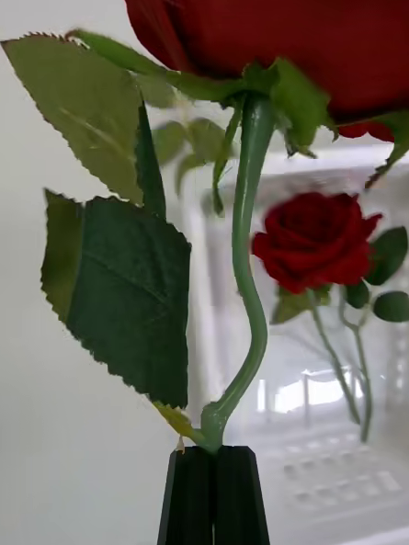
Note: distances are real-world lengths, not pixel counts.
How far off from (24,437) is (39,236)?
218 millimetres

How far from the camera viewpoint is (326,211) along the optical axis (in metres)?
0.339

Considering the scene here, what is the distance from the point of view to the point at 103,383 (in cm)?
38.5

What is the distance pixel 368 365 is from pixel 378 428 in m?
0.093

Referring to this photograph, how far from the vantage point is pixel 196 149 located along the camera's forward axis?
35.3 cm

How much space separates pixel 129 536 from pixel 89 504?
0.228 ft

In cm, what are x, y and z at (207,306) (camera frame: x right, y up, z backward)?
(0.3, -3.3, -35.3)

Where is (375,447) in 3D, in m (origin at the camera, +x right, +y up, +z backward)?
(0.217, -0.222, -0.451)

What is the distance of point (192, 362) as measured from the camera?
0.398 meters

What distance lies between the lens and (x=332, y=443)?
0.449m

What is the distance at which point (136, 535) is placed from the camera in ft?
1.421

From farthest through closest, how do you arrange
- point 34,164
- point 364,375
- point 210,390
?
point 364,375, point 210,390, point 34,164

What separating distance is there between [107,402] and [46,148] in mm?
265

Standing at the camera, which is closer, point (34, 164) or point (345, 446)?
point (34, 164)

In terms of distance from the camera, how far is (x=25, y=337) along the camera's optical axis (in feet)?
1.187

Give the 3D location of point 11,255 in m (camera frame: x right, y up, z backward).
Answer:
(-0.184, 0.016, -0.344)

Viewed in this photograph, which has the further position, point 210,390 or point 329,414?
point 329,414

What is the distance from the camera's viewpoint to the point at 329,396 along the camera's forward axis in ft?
1.423

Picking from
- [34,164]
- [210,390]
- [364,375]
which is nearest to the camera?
[34,164]

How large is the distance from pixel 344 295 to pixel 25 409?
36.8 cm

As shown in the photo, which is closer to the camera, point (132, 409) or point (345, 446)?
point (132, 409)

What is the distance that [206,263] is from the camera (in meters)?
0.343

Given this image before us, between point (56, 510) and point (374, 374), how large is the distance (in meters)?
0.409
